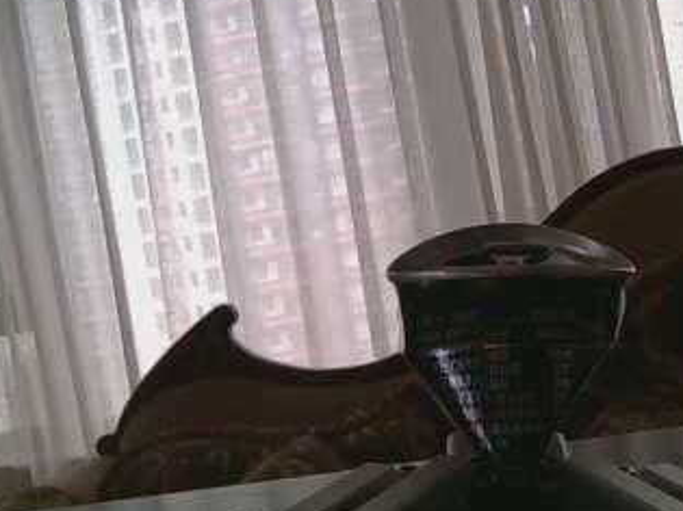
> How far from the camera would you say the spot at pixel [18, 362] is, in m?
Roughly 2.751 m
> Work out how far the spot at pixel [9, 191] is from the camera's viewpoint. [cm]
Roughly 273.4 cm
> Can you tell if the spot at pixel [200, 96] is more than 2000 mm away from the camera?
Yep
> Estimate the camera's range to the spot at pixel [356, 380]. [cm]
Roughly 185.2 cm
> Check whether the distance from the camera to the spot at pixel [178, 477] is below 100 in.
Yep
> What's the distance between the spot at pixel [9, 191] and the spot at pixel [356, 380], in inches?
Roughly 56.5 in
